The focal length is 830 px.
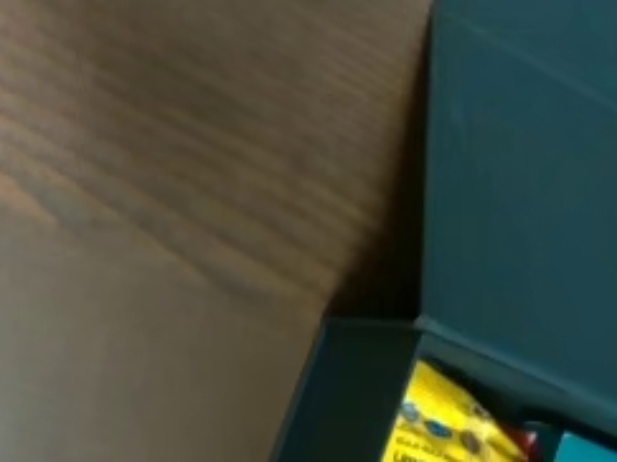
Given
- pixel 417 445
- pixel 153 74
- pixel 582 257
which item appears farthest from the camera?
pixel 582 257

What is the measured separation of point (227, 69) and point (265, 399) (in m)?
0.155

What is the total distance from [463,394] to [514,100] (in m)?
0.152

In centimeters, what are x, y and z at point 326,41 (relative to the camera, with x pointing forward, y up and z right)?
(41.2, 9.0, 0.6)

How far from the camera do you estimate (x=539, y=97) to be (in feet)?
1.464

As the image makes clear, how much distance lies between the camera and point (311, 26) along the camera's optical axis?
40.9 cm

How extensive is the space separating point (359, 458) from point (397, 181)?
0.151 metres

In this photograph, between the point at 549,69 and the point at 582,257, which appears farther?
the point at 549,69

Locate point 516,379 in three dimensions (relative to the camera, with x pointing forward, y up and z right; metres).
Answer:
(0.349, -0.061, 0.083)

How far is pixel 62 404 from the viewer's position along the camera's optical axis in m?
0.346

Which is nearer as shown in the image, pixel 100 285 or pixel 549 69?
pixel 100 285

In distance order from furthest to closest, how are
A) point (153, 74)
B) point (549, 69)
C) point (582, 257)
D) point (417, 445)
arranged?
point (549, 69), point (582, 257), point (153, 74), point (417, 445)

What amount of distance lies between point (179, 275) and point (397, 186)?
120 mm

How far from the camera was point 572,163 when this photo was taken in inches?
17.05

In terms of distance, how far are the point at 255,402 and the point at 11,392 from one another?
0.372ft

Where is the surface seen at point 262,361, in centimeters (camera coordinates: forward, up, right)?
(38.8, -6.2, -2.2)

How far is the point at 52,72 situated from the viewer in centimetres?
35.3

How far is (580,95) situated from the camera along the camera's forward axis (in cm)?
46.7

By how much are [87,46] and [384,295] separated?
0.603 feet

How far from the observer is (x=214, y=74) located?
38.6 centimetres

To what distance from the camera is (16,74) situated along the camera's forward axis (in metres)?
0.346

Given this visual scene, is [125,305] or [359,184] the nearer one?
[125,305]

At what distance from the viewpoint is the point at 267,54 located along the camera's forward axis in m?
0.398
